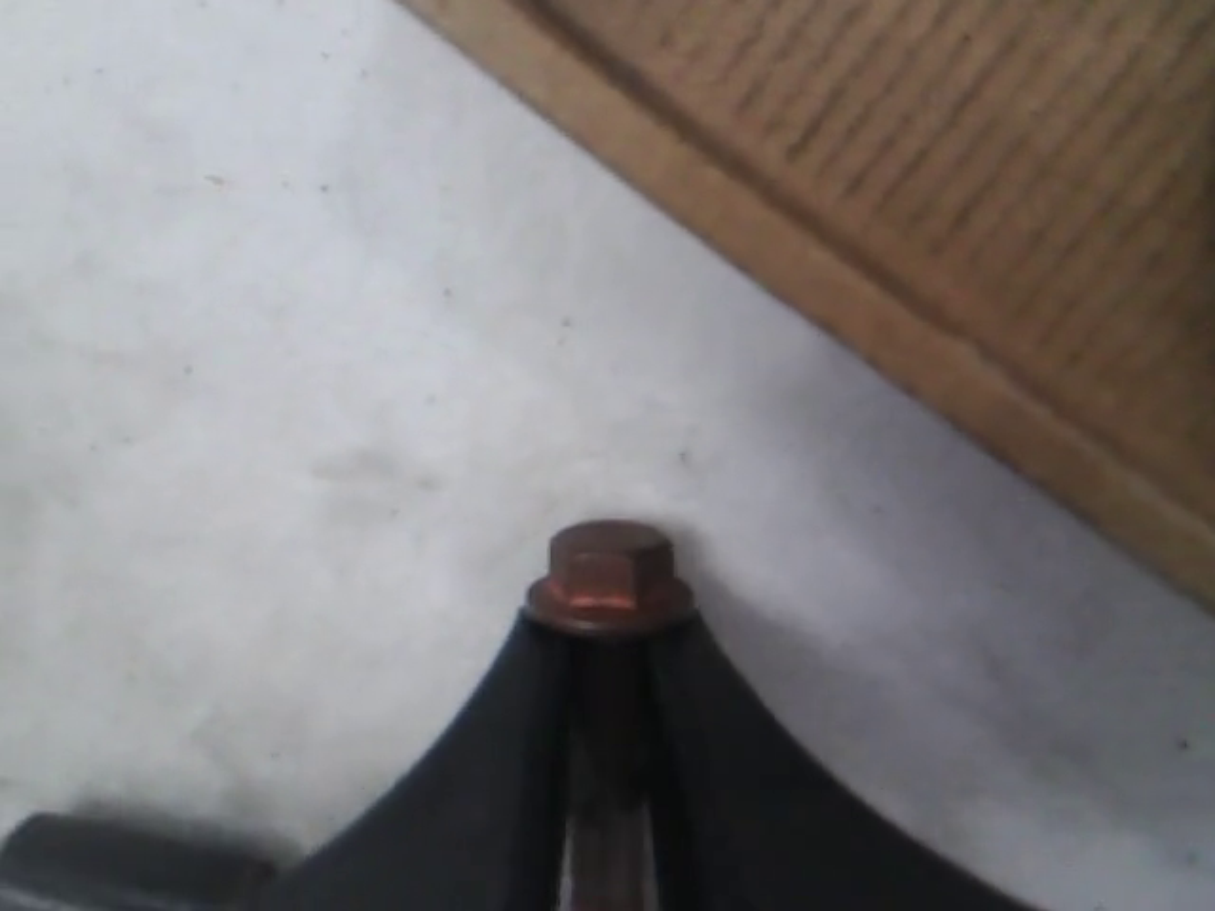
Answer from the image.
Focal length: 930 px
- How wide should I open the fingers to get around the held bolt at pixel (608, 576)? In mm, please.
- 18 millimetres
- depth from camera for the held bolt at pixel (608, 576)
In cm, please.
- 11.2 centimetres
